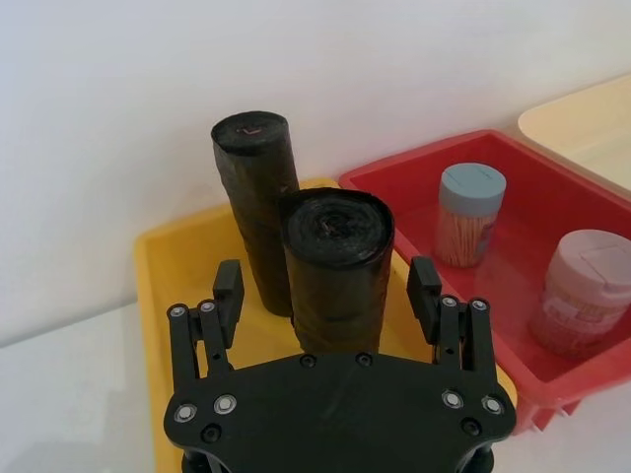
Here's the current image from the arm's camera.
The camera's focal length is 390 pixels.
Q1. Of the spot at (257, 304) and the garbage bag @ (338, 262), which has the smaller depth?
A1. That's the garbage bag @ (338, 262).

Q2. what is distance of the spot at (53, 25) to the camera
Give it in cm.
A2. 23.0 cm.

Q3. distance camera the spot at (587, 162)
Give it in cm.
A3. Somewhere near 43.8 cm.

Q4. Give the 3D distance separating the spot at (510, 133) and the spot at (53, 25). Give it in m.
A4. Roughly 0.382 m.

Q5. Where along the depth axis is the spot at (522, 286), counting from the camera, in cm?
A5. Depth: 31.9 cm.

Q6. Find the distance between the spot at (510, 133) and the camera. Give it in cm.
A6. Depth: 38.2 cm.

